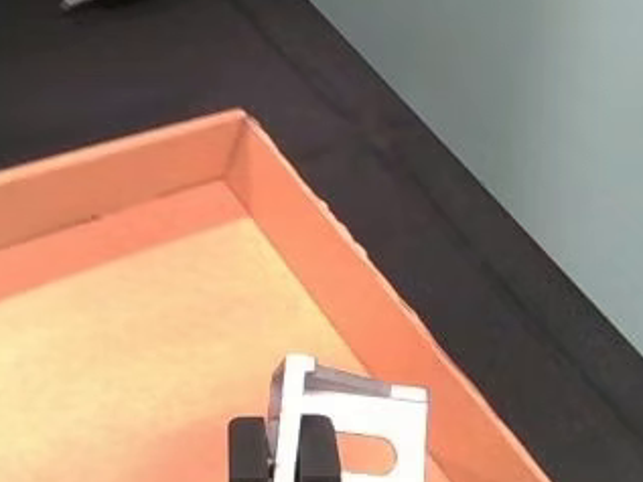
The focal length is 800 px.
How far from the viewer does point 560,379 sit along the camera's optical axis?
1.207 feet

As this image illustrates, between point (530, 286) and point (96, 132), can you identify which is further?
point (530, 286)

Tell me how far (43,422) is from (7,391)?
1.7 centimetres

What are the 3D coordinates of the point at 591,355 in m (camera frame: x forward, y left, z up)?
(0.382, -0.119, -0.050)

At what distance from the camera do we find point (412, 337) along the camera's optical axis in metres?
0.307

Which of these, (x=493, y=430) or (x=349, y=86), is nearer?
(x=493, y=430)

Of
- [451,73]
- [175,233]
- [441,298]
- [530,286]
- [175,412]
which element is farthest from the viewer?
[451,73]

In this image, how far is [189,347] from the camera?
0.306 metres

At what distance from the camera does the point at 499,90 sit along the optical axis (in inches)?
28.99

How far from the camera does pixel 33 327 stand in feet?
0.935

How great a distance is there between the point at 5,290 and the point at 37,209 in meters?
0.033

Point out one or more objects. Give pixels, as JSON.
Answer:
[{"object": "angle iron", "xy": [349, 428]}]

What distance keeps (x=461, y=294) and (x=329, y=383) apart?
0.221 m

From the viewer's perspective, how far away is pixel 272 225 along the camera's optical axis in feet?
1.140

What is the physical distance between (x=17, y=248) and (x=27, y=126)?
70 mm

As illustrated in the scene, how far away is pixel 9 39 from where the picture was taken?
1.222ft

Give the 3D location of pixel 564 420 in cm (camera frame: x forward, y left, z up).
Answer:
(35.5, -9.9, -7.3)

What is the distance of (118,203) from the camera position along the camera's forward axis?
0.327m
